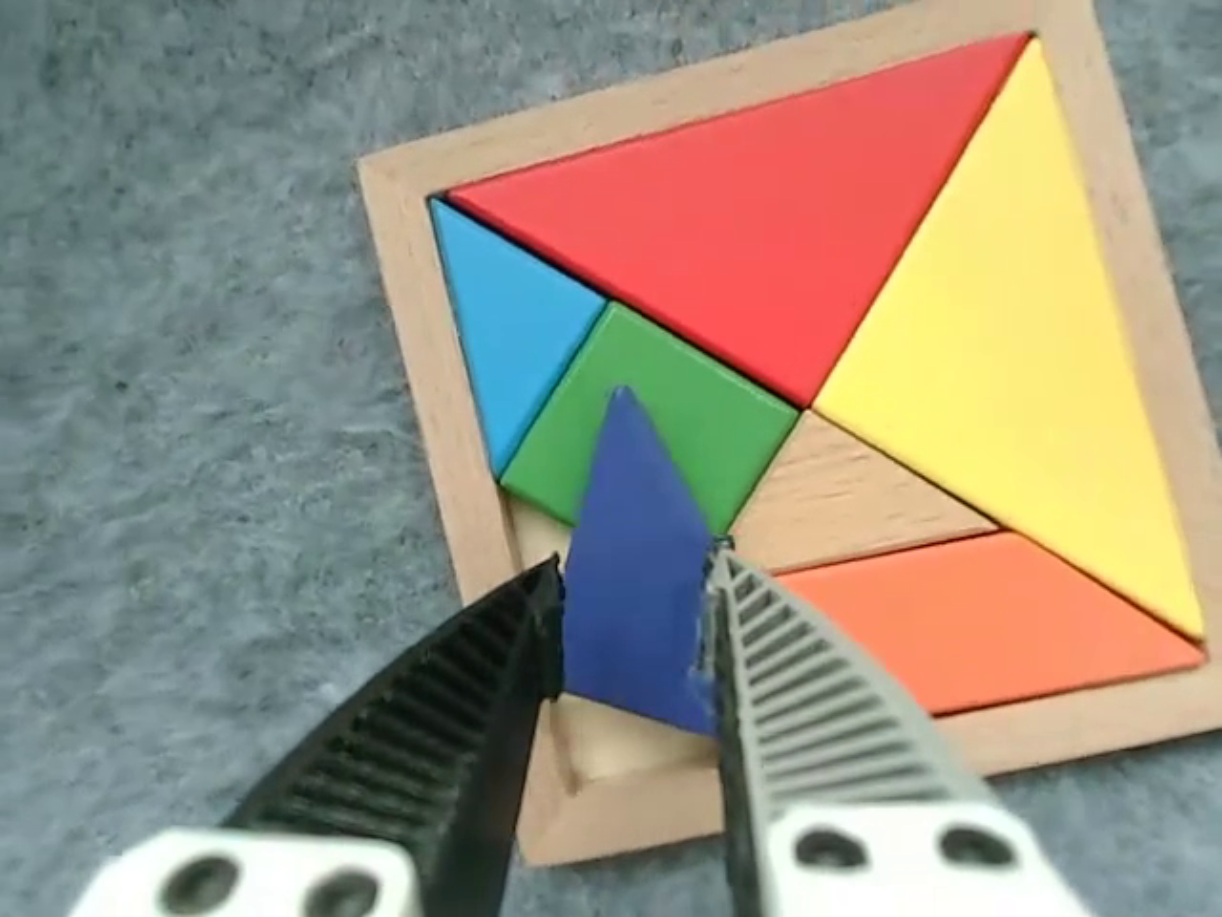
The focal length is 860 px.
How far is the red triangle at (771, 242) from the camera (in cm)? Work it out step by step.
Real span ≈ 4.7 cm
Endpoints: (735, 112), (813, 393)
Span in pixels = √((813 - 735)² + (393 - 112)²) = 292 px
Depth = focal length × real span / span in pixels = 860 × 4.7 / 292 = 13.8 cm
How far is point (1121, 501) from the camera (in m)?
0.13
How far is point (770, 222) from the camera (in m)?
0.14
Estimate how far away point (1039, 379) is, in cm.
13.4
